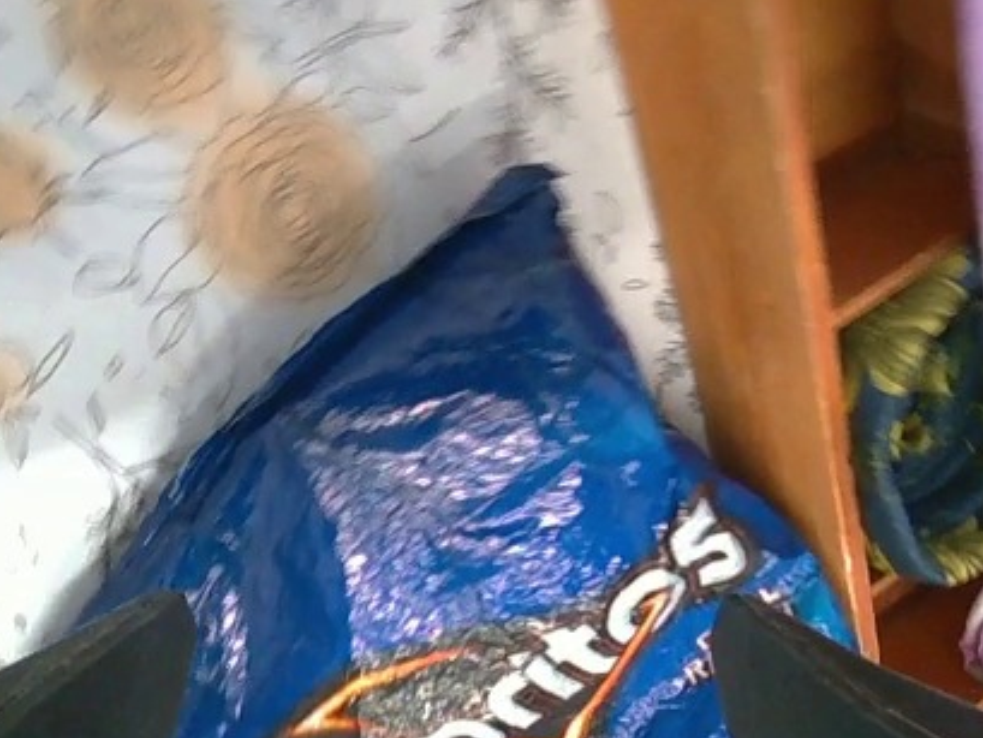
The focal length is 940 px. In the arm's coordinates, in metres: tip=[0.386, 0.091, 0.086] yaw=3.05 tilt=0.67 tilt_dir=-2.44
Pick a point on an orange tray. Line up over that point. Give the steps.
Orange tray: at (731, 263)
Where the gripper would land: (327, 479)
Error right in the image ~ 0.100 m
Error up in the image ~ 0.035 m
Image right, in the arm's axes = (cos(yaw), sin(yaw)) = (cos(3.05), sin(3.05)) = (-0.996, 0.091)
Image up, in the arm's axes = (-sin(yaw), cos(yaw)) = (-0.091, -0.996)
Move = error right * image right + error up * image up = 0.100 * (-0.996, 0.091) + 0.035 * (-0.091, -0.996) = (-0.103, -0.026) m
Goal = tip + move = (0.386, 0.091) + (-0.103, -0.026) = (0.283, 0.065) m
Length of the move = sqrt((-0.103)**2 + (-0.026)**2) = 0.106 m
Lined up already (within 0.02 m)? 0.106 >= 0.02, so no
